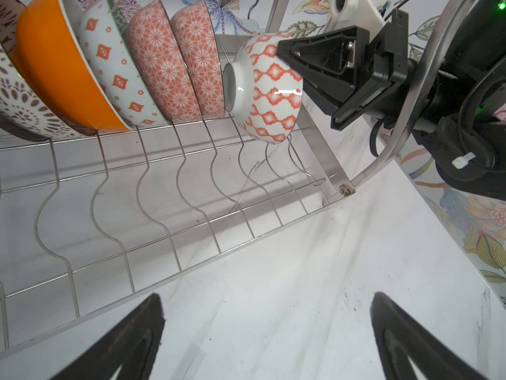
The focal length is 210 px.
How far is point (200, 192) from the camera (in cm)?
27.7
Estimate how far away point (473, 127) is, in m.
0.187
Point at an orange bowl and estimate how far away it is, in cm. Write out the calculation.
Position in the image: (50, 60)
Edge pixels: (35, 89), (86, 62)
Span in pixels = sqrt((86 - 35)^2 + (89 - 62)^2) = 58 px
Real span ≈ 4.5 cm
Depth = focal length * real span / span in pixels = 210 * 4.5 / 58 = 16.3 cm
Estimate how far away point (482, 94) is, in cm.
17.9
